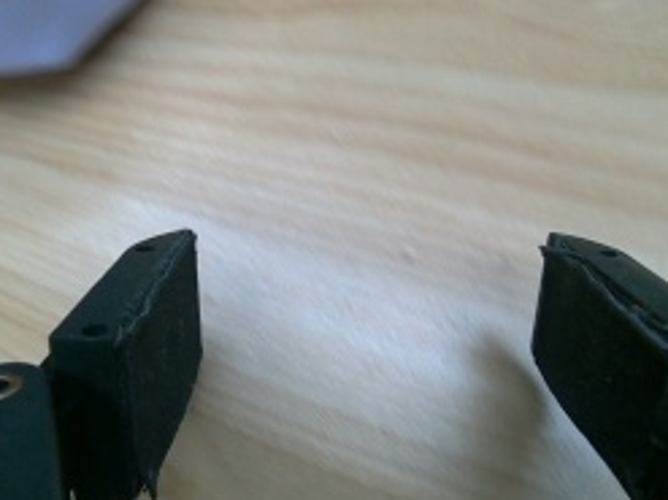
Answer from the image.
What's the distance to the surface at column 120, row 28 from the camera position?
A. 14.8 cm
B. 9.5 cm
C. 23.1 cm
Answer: A
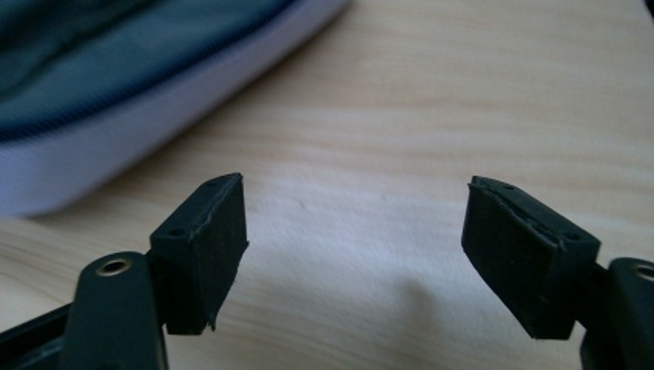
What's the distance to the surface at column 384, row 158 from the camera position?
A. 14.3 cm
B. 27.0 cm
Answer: A
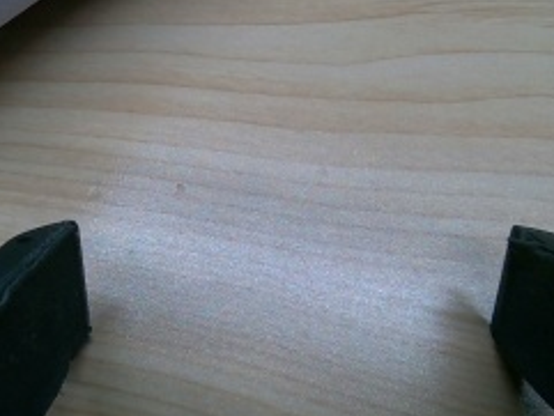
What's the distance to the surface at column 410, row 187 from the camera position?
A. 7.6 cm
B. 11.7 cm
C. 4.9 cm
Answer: B
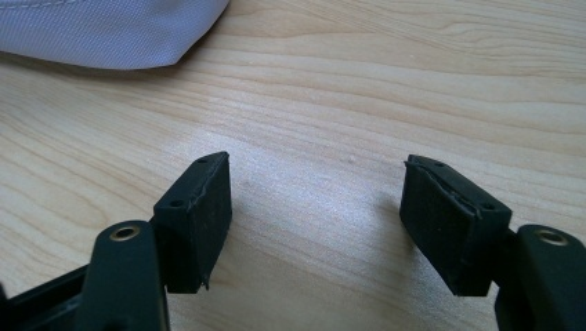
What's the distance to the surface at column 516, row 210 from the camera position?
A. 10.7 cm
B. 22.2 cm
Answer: A
